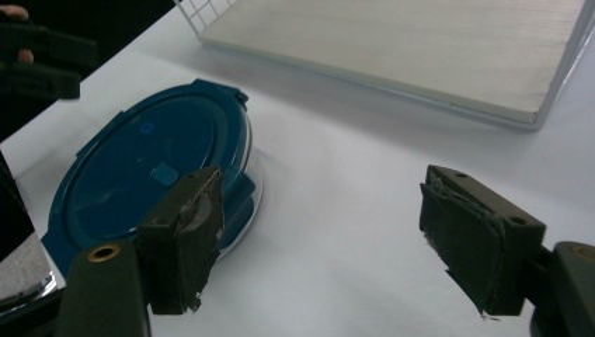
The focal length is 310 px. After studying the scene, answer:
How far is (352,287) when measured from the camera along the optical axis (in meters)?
0.179

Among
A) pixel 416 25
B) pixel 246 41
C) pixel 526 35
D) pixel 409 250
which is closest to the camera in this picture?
pixel 409 250

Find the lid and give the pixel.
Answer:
(148,174)

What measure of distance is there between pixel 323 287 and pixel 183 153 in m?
0.119

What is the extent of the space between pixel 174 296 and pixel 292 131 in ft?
0.684

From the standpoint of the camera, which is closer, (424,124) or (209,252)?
(209,252)

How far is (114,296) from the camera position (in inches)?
2.09

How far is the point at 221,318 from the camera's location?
196 millimetres

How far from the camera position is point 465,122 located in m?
0.213

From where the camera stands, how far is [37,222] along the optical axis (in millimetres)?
317

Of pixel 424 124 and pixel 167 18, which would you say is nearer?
pixel 424 124

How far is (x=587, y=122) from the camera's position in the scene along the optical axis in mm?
185

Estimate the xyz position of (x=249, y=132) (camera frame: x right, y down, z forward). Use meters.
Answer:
(-0.030, -0.022, 0.190)

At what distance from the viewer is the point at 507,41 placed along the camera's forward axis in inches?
8.76

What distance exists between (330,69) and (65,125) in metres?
0.379

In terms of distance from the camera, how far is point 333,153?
0.782ft

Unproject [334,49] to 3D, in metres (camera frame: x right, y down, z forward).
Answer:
(0.035, -0.111, 0.286)
